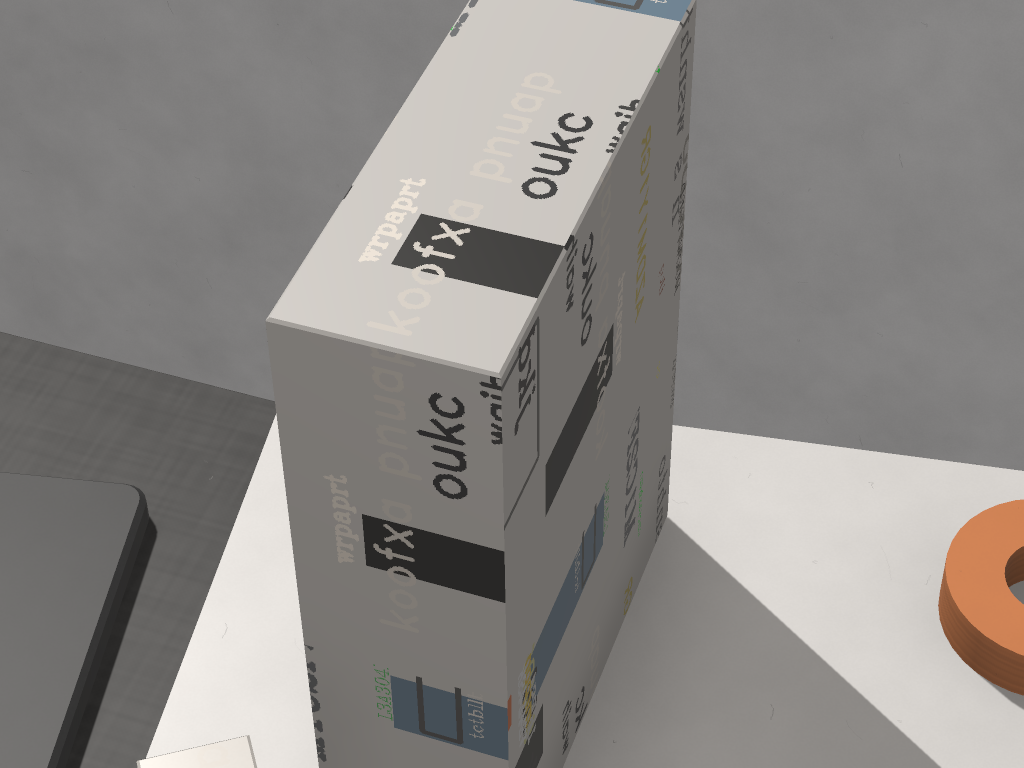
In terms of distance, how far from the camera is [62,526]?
0.76m

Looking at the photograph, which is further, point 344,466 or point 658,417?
point 658,417

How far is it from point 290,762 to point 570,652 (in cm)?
10.0

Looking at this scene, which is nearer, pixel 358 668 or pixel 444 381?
pixel 444 381

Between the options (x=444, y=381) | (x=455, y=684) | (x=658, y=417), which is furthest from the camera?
(x=658, y=417)

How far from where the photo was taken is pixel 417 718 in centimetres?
61.9

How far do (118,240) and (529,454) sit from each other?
814 millimetres

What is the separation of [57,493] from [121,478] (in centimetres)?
2.8

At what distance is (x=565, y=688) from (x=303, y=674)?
9.9cm

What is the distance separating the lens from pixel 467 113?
0.58 m

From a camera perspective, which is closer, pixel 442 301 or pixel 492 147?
pixel 442 301

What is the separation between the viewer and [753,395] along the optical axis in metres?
1.24

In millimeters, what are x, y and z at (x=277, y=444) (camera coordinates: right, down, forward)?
(-83, 21, 797)

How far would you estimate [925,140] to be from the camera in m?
1.08

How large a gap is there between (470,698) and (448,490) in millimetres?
81

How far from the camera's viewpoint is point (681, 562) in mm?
756

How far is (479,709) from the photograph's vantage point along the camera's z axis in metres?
0.61

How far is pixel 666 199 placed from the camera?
645 mm

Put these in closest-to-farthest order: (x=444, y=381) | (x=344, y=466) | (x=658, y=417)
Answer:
(x=444, y=381)
(x=344, y=466)
(x=658, y=417)

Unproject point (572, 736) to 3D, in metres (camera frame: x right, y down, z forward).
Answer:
(0.019, 0.110, 0.699)

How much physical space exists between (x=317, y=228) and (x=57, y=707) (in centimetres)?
59.4

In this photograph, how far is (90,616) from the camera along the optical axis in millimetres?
728

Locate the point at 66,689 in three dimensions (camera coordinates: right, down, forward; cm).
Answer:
(-14.0, 9.6, 70.7)
